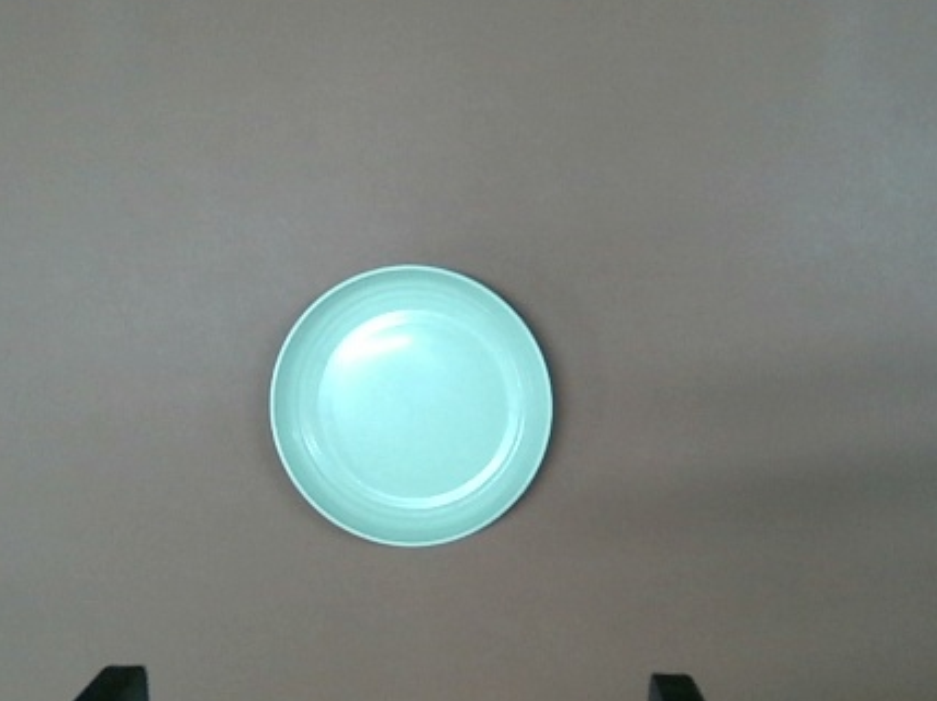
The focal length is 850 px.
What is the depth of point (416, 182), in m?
0.610
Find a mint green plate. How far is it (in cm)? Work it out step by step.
Location: (411, 409)
Opposite edges: (269, 406), (553, 406)
Apparent span = 553 - 269 = 284 px
Actual span: about 20.1 cm
Depth = focal length * actual span / apparent span = 850 * 20.1 / 284 = 60.2 cm
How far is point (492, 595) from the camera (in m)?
0.633
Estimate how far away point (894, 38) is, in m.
0.585
